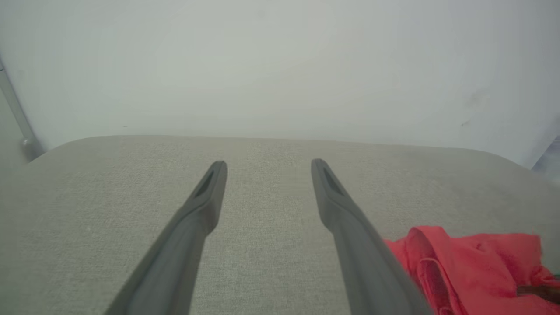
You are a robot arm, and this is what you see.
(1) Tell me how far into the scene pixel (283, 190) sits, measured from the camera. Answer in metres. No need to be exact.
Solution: 0.31 metres.
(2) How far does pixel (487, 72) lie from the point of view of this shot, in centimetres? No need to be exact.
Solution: 66 centimetres.
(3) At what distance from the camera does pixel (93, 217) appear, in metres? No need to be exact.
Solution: 0.24 metres.
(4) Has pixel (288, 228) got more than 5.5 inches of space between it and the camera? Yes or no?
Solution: Yes.
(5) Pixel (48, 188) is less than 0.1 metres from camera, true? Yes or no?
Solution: No.
